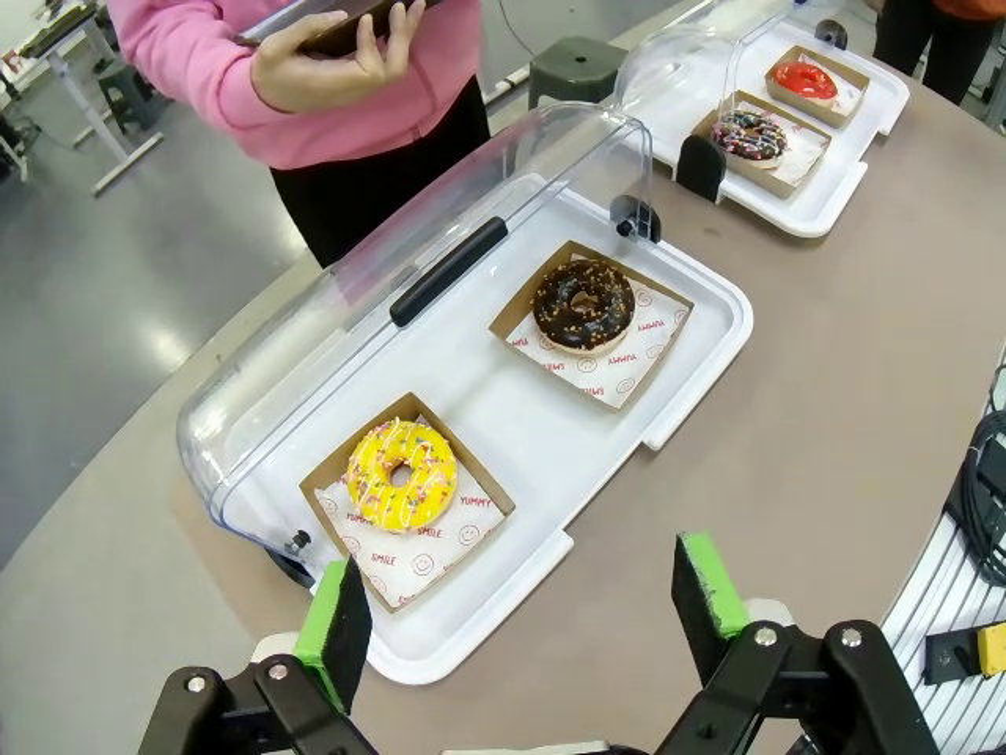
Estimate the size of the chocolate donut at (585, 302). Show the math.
Actual size: about 9.2 cm
Edges: (537, 290), (631, 322)
Size in pixels = sqrt((631 - 537)^2 + (322 - 290)^2) = 99 px
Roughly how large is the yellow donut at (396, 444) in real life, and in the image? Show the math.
Actual size: about 9.2 cm
Edges: (378, 427), (426, 524)
Size in pixels = sqrt((426 - 378)^2 + (524 - 427)^2) = 108 px
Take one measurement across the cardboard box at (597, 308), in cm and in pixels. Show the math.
Actual size: about 12.4 cm
Edges: (556, 377), (624, 266)
Size in pixels = sqrt((624 - 556)^2 + (377 - 266)^2) = 130 px
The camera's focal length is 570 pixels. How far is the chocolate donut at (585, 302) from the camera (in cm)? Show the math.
Depth = focal length * actual size / size in pixels = 570 * 9.2 / 99 = 53.0 cm
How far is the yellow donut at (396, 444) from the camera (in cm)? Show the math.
Depth = focal length * actual size / size in pixels = 570 * 9.2 / 108 = 48.6 cm
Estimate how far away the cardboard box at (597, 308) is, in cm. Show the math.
Depth = focal length * actual size / size in pixels = 570 * 12.4 / 130 = 54.4 cm
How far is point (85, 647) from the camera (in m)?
1.313
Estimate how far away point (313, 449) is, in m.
0.513
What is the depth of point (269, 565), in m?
0.473
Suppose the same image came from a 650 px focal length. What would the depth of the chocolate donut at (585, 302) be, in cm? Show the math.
Depth = focal length * actual size / size in pixels = 650 * 9.2 / 99 = 60.4 cm
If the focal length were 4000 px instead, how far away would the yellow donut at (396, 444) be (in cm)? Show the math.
Depth = focal length * actual size / size in pixels = 4000 * 9.2 / 108 = 340.7 cm
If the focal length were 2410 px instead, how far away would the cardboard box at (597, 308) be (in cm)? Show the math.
Depth = focal length * actual size / size in pixels = 2410 * 12.4 / 130 = 229.9 cm
